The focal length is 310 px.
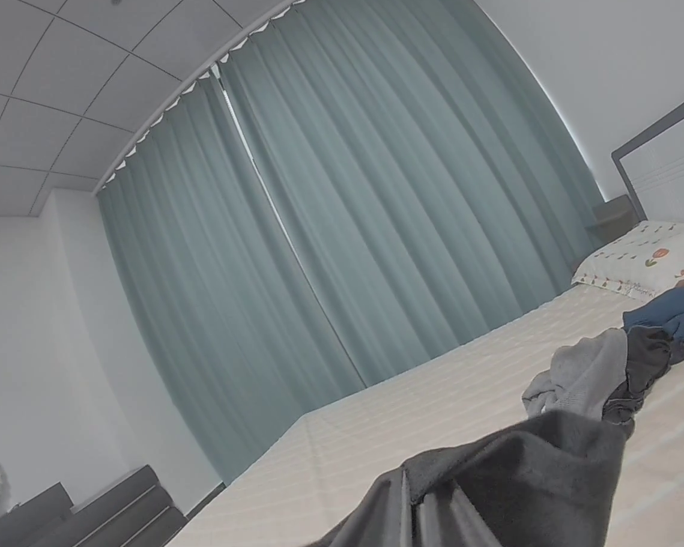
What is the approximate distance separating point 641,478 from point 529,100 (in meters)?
1.836

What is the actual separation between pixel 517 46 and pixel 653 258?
1.472 metres

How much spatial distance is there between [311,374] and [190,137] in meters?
1.881

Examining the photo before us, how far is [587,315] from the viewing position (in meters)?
0.743

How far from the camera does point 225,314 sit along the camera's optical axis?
6.750ft

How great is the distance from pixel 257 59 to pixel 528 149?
1865 millimetres

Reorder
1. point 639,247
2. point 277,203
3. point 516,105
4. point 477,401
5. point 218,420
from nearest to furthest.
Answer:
point 477,401, point 639,247, point 516,105, point 277,203, point 218,420

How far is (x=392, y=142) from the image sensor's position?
1.661 metres

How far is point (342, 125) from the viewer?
1.756 metres

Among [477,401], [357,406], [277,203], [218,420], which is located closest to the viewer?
[477,401]

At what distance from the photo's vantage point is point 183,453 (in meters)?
2.135

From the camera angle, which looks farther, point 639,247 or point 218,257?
point 218,257

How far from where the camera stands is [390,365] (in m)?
1.688

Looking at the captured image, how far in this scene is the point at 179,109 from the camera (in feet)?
7.277

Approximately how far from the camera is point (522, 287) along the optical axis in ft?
4.724

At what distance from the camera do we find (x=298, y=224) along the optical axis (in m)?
1.855

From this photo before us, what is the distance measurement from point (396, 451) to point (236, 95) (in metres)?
2.311

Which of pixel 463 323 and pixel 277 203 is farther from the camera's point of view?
pixel 277 203

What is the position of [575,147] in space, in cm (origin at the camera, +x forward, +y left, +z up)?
(133.3, -121.4, 72.8)

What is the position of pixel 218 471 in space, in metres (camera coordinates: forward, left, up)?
(2.211, 1.075, -1.560)

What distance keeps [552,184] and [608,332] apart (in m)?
1.355

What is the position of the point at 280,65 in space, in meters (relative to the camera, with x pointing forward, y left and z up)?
(1.905, 0.450, 1.378)

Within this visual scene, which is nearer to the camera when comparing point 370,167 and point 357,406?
point 357,406
